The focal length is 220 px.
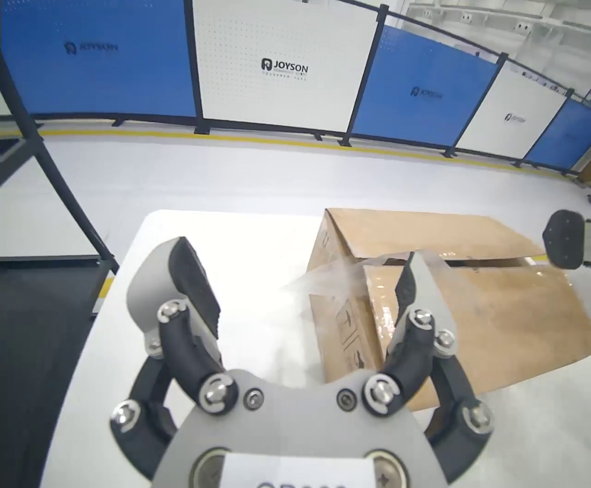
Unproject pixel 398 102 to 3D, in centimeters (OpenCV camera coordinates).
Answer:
(100.0, -145.9, 222.2)

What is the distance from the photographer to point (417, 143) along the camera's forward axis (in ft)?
8.53

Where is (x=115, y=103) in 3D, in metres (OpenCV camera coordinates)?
(-1.602, -1.202, 1.774)

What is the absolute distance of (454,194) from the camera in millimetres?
2108

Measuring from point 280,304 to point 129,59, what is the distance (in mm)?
2344

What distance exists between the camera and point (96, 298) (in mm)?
534

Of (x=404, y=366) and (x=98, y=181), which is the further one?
(x=98, y=181)

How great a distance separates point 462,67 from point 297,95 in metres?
1.69

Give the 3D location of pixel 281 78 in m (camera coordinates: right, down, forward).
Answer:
(-0.176, -1.459, 1.899)

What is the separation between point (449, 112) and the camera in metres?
2.36

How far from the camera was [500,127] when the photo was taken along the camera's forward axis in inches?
101.46

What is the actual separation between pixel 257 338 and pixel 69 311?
50.8cm

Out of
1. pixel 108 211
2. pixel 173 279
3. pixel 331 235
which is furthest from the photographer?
pixel 108 211

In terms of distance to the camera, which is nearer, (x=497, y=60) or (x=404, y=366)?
(x=404, y=366)

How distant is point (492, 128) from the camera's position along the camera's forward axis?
8.432 feet

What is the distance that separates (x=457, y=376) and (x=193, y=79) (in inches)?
95.16

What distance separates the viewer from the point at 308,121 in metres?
2.22

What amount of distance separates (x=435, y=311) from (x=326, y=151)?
7.882 feet

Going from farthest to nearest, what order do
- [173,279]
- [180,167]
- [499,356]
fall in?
[180,167], [499,356], [173,279]

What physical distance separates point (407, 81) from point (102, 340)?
2812 millimetres

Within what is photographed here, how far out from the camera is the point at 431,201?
1947 mm

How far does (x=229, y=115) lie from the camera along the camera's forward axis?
80.35 inches

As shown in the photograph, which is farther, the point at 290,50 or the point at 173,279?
the point at 290,50
